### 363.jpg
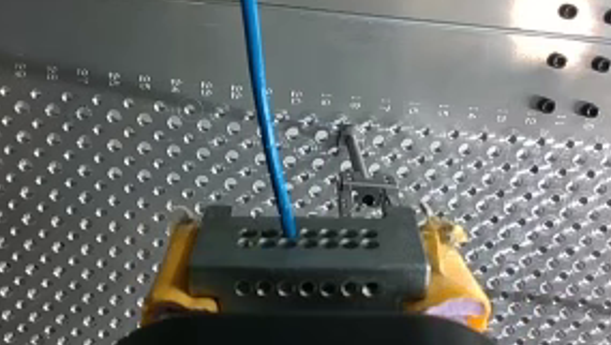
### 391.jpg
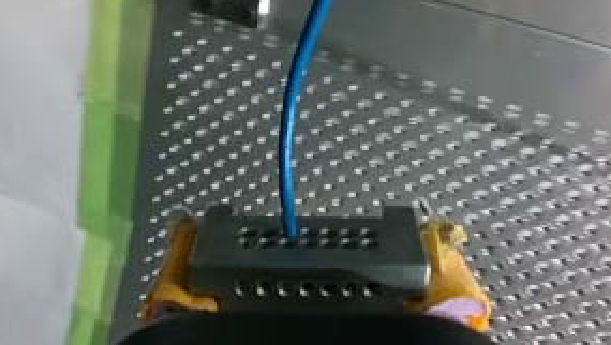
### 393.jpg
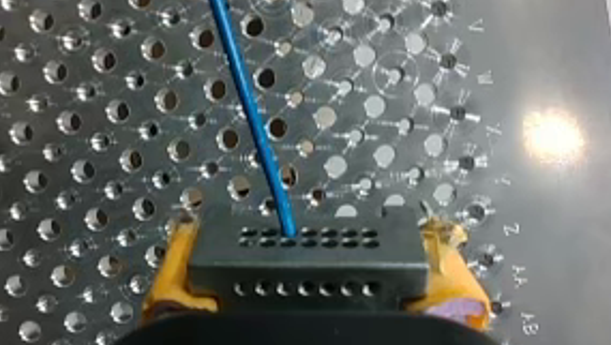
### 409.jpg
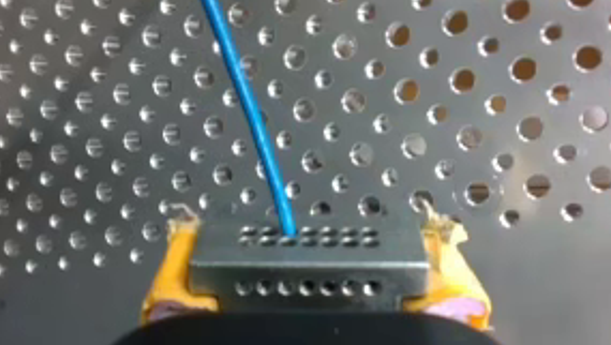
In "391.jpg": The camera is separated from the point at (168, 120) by 56.0 cm.
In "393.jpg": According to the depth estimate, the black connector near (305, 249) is 11.4 cm from the camera.
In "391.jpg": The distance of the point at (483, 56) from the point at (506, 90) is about 3.0 cm.
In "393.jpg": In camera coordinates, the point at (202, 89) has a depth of 26.9 cm.
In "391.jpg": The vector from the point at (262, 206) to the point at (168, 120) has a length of 10.9 cm.
